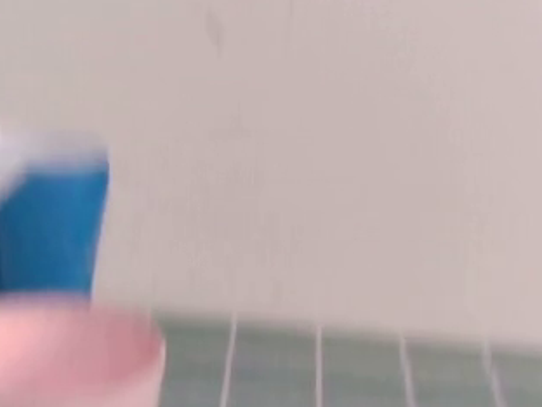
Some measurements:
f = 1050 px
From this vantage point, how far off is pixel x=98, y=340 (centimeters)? It's 40.1 centimeters away.
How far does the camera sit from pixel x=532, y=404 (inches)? The camera is 21.5 inches from pixel x=532, y=404.
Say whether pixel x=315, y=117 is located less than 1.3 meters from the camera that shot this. Yep.
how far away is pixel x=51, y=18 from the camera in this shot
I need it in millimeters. Close to 577 millimeters.
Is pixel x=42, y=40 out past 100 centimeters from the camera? Nope.
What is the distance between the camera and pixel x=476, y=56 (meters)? 0.577 meters.
